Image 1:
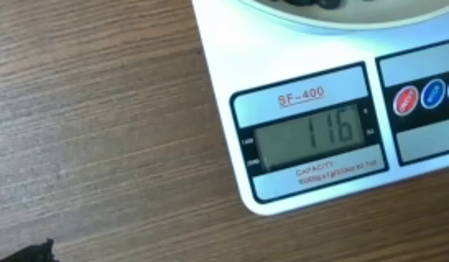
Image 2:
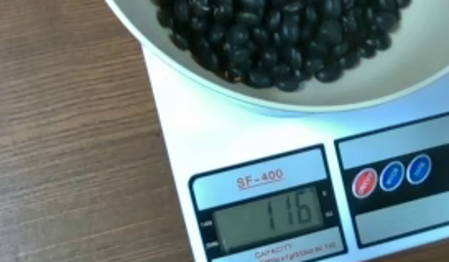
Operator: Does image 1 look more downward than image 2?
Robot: Yes
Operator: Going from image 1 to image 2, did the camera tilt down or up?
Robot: Up
